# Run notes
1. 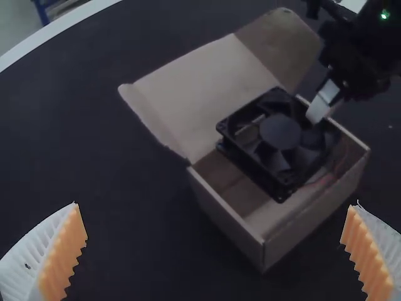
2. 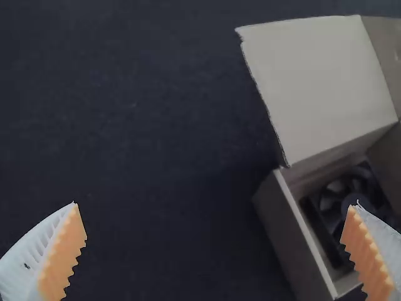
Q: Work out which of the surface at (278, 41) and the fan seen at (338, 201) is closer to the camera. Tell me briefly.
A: The surface at (278, 41), it seems.
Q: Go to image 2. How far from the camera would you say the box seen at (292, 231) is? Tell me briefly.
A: Somewhere near 27.9 centimetres.
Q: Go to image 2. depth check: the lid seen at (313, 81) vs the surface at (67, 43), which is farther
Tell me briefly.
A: My answer is the surface at (67, 43).
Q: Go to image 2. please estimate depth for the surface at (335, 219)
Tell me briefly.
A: 34.6 centimetres or so.
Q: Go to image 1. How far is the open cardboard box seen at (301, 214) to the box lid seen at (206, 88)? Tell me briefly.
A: Approximately 19.0 centimetres.
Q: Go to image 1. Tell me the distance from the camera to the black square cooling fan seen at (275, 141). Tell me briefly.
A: About 34.1 centimetres from the camera.
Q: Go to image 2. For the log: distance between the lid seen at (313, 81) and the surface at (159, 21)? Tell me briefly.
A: Around 27.0 centimetres.
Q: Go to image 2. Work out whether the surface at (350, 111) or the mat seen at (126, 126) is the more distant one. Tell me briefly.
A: The mat seen at (126, 126), it's more distant.
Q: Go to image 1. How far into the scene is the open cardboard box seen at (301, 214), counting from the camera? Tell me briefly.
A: Its depth is about 32.9 centimetres.
